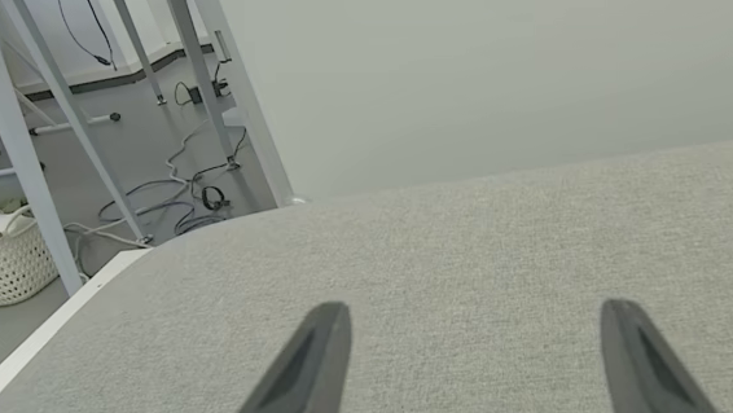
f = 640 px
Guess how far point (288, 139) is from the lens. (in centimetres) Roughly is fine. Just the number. 81
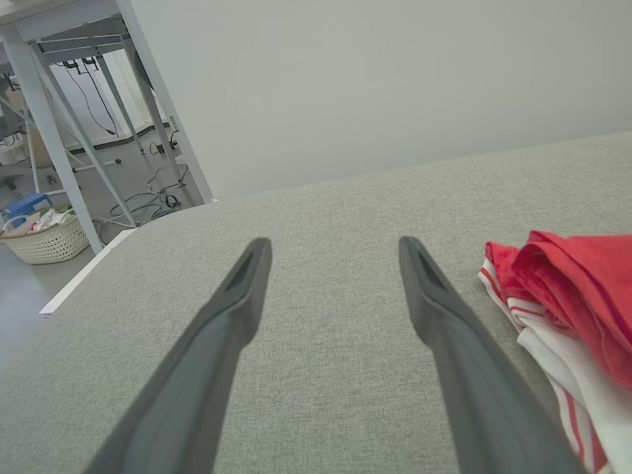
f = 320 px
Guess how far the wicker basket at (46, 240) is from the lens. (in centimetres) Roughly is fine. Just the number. 122
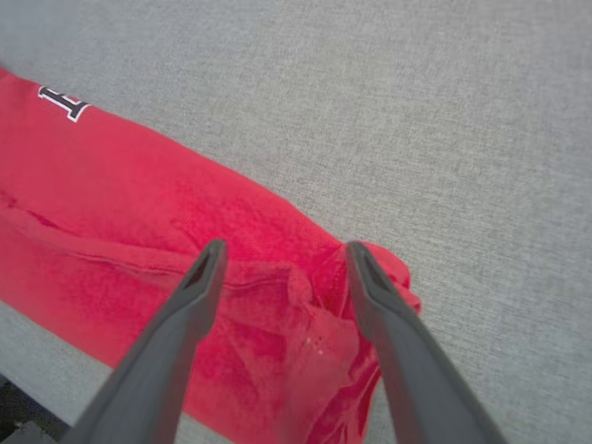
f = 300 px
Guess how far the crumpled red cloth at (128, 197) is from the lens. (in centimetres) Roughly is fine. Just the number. 17
